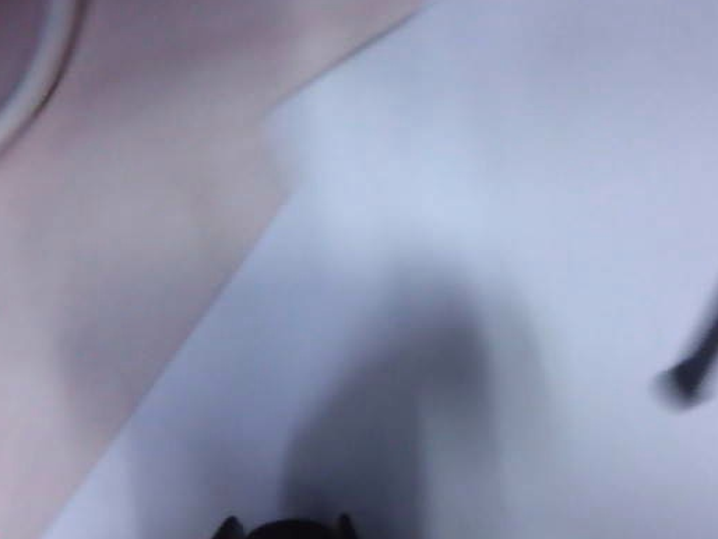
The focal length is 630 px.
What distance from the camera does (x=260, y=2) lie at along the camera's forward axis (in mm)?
102

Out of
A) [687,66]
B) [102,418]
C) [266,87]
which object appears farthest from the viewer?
[102,418]

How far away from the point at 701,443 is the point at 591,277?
0.085 ft

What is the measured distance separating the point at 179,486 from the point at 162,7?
0.283 ft

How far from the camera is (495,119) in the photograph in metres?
0.090

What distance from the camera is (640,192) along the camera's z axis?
8.4 centimetres

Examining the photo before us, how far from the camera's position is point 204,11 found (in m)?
0.106

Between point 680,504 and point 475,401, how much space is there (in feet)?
0.099

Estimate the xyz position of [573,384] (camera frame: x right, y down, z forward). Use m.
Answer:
(0.030, 0.016, 0.090)

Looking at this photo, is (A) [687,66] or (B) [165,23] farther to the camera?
(B) [165,23]

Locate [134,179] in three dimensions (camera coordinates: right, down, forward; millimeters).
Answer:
(-41, -16, 115)

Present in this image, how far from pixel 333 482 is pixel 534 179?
5.9 cm

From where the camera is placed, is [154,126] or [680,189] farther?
[154,126]

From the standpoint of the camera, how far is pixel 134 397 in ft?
0.398

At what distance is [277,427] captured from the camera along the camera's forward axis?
0.110 m

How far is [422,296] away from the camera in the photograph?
0.318 ft

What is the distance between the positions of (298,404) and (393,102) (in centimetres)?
5.2

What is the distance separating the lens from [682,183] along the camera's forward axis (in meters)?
0.082

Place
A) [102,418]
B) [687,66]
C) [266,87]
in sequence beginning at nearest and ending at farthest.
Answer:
[687,66]
[266,87]
[102,418]

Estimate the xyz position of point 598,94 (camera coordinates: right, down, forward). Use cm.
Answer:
(3.1, -2.3, 8.4)

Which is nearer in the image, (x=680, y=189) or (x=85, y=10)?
(x=680, y=189)

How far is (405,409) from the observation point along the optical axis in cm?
10.0

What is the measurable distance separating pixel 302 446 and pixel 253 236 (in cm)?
3.7
